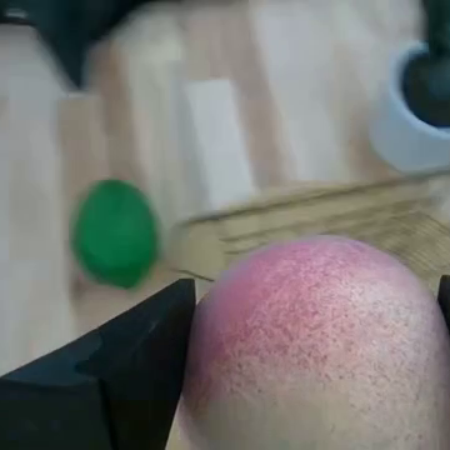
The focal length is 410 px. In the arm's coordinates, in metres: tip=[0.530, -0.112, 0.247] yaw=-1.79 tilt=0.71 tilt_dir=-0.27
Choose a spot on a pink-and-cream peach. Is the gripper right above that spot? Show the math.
Pink-and-cream peach: pixel (325, 338)
Where the gripper would land: (309, 295)
Gap right in the picture ≈ 0.000 m
Gap up in the picture ≈ -0.013 m
Picture right, in the arm's axes = (cos(yaw), sin(yaw)) = (cos(-1.79), sin(-1.79)) = (-0.217, -0.976)
Picture up, in the arm's axes = (-sin(yaw), cos(yaw)) = (0.976, -0.217)
Move = gap right × picture right + gap up × picture up = 0.000 × (-0.217, -0.976) + (-0.013) × (0.976, -0.217) = (-0.013, 0.003) m
Goal = tip + move = (0.530, -0.112) + (-0.013, 0.003) = (0.517, -0.109) m
Length of the move = √((-0.013)² + 0.003²) = 0.013 m
Lined up (within 0.02 m)? 0.013 < 0.02, so yes
